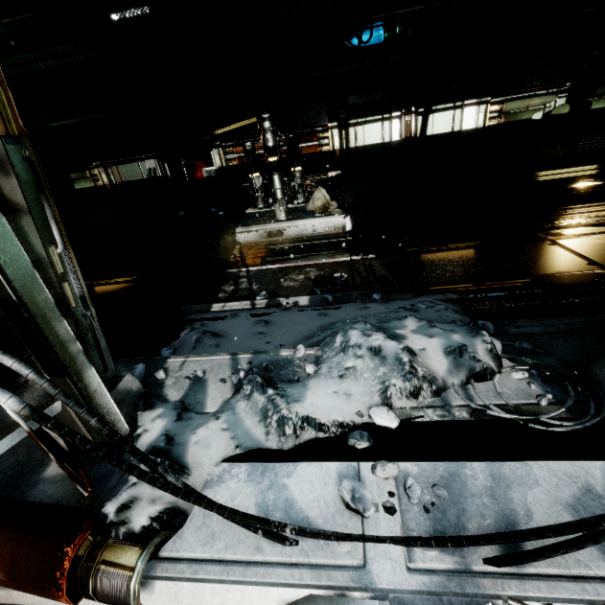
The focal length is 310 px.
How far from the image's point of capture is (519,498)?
160 cm

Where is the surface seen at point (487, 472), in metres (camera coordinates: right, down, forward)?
(1.05, 0.96, 1.74)

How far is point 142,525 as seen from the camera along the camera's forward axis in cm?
159

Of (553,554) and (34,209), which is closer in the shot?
(553,554)

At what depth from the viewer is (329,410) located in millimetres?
2193

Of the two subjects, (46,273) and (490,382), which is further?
(490,382)

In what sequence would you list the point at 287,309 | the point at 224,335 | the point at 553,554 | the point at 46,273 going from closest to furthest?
the point at 553,554, the point at 46,273, the point at 224,335, the point at 287,309

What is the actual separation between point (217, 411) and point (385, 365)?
1.36 metres

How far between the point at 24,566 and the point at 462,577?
2089mm

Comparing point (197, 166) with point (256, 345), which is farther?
point (197, 166)

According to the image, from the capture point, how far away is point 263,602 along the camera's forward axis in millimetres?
1428

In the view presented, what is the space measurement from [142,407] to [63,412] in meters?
0.49

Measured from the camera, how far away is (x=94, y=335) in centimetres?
213

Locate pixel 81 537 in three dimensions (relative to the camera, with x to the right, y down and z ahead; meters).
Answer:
(-1.11, 1.18, 1.55)

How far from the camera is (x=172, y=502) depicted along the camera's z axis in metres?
1.76

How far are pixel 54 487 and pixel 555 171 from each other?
10282 mm

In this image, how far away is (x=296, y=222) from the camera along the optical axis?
7795 mm

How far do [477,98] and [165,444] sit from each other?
989cm

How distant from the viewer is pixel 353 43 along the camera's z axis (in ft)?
22.0

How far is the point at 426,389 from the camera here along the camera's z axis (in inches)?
88.4

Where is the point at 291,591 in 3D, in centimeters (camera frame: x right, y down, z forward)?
(-5, 133, 142)

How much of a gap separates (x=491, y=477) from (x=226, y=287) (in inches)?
194

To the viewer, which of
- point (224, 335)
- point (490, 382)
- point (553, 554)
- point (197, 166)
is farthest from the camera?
point (197, 166)
